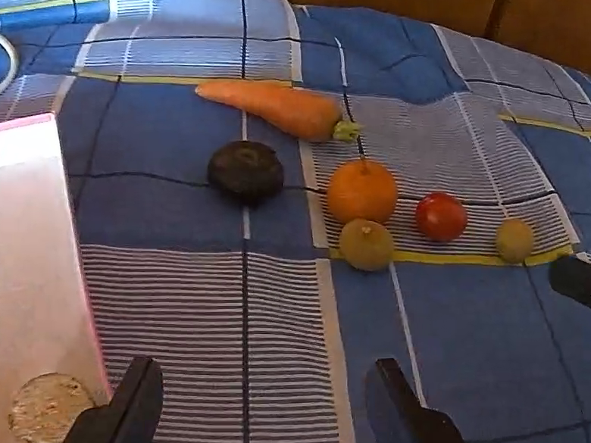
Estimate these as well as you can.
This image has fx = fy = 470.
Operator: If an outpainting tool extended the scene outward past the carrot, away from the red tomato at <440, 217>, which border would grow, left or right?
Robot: left
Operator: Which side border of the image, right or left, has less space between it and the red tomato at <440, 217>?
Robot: right
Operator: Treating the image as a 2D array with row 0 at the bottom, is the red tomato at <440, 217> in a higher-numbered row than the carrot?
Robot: no
